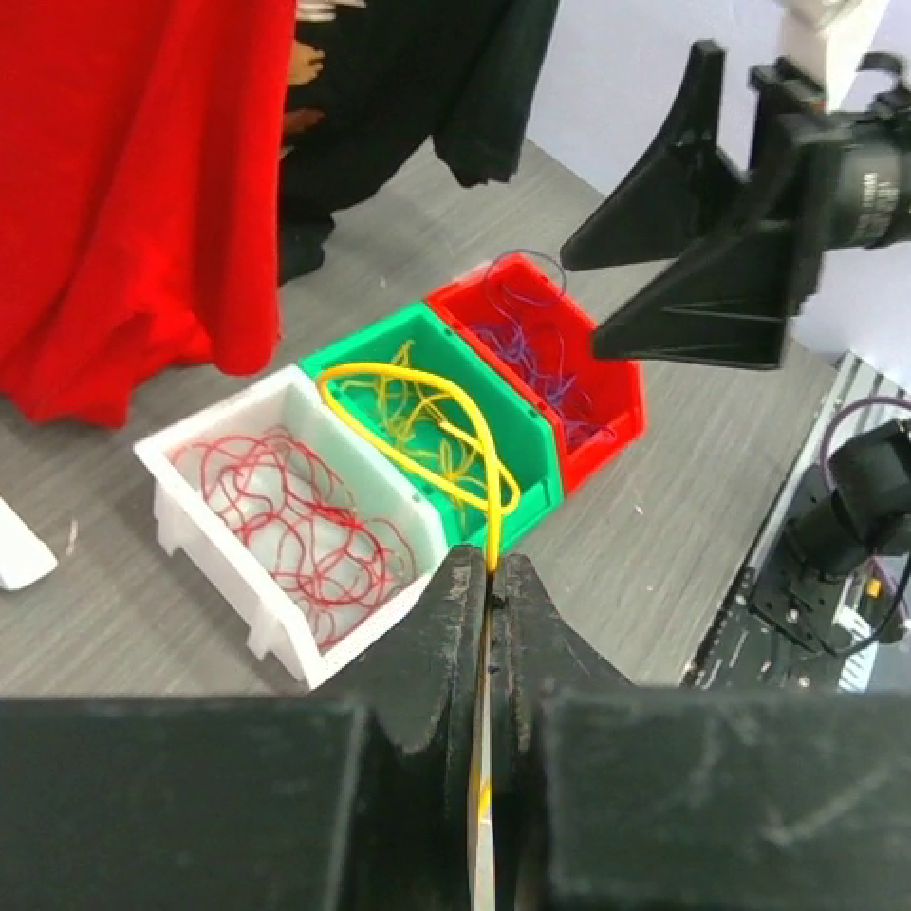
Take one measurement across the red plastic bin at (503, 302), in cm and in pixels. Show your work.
True size ≈ 18.4 cm
Edge pixels: (483, 267), (617, 451)
Size in pixels = √((617 − 483)² + (451 − 267)²) = 228 px
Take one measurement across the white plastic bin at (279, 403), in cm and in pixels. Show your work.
True size ≈ 12.9 cm
Edge pixels: (213, 580), (369, 444)
Size in pixels = √((369 − 213)² + (580 − 444)²) = 207 px
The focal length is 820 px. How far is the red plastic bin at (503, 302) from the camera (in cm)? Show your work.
Distance = focal length × true size ÷ size in pixels = 820 × 18.4 ÷ 228 = 66.2 cm
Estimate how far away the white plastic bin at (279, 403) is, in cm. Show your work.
Distance = focal length × true size ÷ size in pixels = 820 × 12.9 ÷ 207 = 51.1 cm
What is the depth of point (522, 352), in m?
0.707
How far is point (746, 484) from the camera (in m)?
0.749
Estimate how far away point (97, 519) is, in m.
0.516
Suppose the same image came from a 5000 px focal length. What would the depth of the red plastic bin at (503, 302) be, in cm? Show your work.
Distance = focal length × true size ÷ size in pixels = 5000 × 18.4 ÷ 228 = 403.5 cm
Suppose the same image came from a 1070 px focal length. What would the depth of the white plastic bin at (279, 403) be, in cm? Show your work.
Distance = focal length × true size ÷ size in pixels = 1070 × 12.9 ÷ 207 = 66.7 cm
